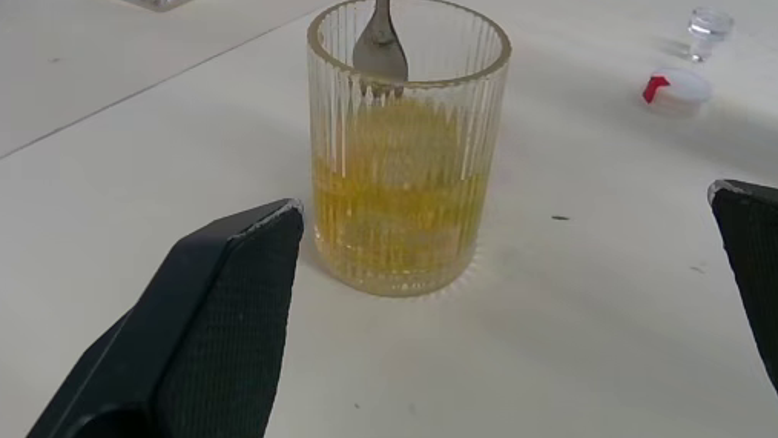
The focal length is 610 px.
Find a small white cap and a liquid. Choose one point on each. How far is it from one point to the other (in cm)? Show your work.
Small white cap: pixel (679, 92), depth ≈ 37.1 cm
Liquid: pixel (399, 208), depth ≈ 21.5 cm
Difference in the image plane ≈ 16.6 cm
Depth difference = 37.1 - 21.5 = 15.6 cm
Straight-line distance = sqrt(difference in the image plane^2 + depth difference^2) = sqrt(16.6^2 + 15.6^2) = 22.8 cm
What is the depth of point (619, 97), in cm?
37.5
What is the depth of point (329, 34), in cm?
21.6
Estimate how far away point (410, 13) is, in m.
0.228
